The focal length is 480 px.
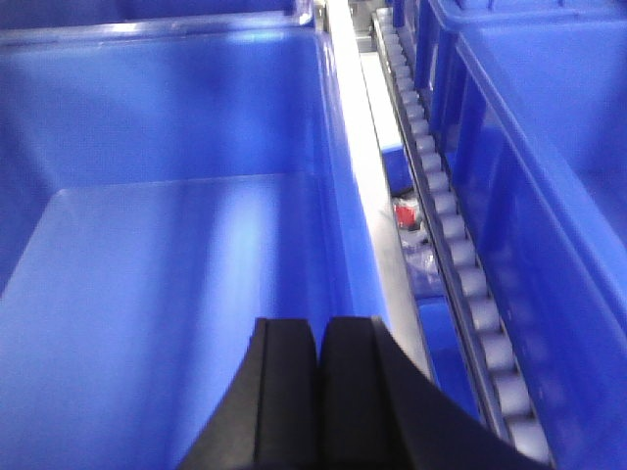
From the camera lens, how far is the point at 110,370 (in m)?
0.373

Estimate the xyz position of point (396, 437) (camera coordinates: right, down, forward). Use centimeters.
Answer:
(1.3, 3.4, 7.6)

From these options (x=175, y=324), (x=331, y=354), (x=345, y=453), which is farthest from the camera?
(x=175, y=324)

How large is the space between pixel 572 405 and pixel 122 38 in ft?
1.457

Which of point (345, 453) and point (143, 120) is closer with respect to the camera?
point (345, 453)

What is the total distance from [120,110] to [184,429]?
0.292m

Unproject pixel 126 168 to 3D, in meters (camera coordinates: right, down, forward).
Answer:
(-0.193, -0.053, 0.508)

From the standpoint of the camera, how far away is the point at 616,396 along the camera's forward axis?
0.242 m

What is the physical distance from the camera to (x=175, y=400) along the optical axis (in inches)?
13.91

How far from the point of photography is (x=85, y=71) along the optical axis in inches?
16.87

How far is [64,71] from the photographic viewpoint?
42.7 cm

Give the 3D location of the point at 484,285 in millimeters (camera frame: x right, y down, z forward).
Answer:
(159, 61, 445)

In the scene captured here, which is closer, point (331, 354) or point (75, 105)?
point (331, 354)

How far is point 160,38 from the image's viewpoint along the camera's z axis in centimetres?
42.6

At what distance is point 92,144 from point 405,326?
34.7 cm

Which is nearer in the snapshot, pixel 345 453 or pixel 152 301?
pixel 345 453

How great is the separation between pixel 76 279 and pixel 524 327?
38.1 centimetres

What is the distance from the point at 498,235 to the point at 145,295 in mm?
309

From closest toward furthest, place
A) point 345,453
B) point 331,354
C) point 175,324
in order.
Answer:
point 345,453
point 331,354
point 175,324

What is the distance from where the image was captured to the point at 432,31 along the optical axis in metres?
0.547

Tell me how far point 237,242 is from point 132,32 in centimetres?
20.8

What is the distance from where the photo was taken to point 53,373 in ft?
1.223

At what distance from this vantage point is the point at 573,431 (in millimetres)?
308
